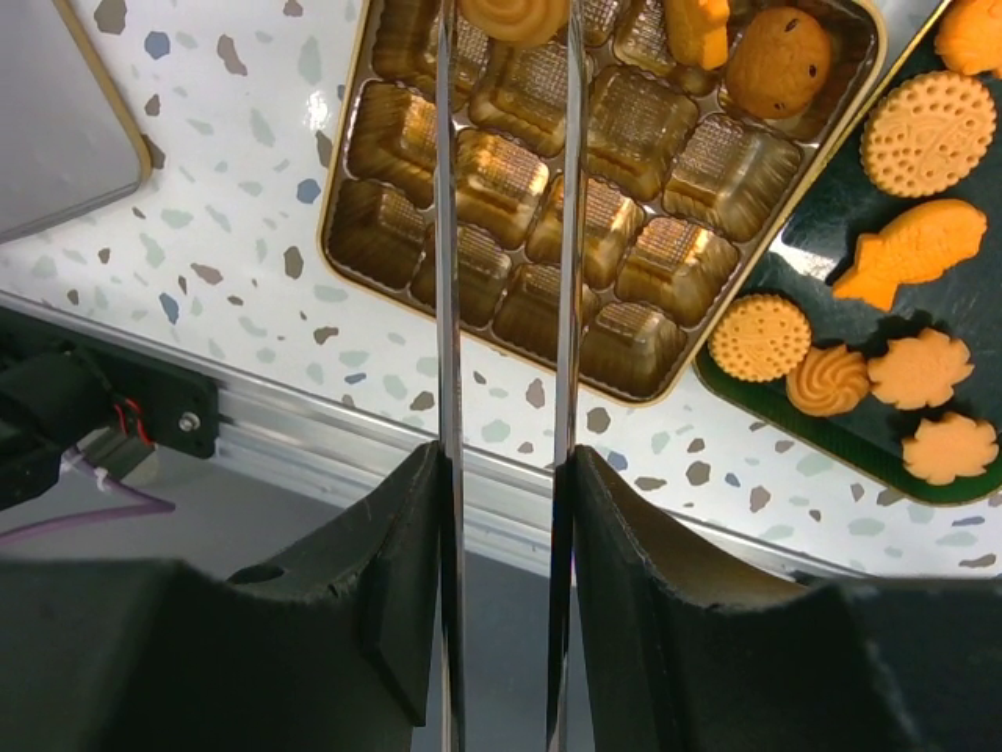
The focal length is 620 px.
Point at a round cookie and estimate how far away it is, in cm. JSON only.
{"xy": [780, 63], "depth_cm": 23.6}
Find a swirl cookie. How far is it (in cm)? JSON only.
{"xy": [825, 387], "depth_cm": 31.3}
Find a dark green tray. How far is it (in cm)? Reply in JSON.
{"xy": [843, 207], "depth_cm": 28.0}
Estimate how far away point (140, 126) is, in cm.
33.5
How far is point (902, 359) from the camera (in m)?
0.30
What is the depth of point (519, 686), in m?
0.52
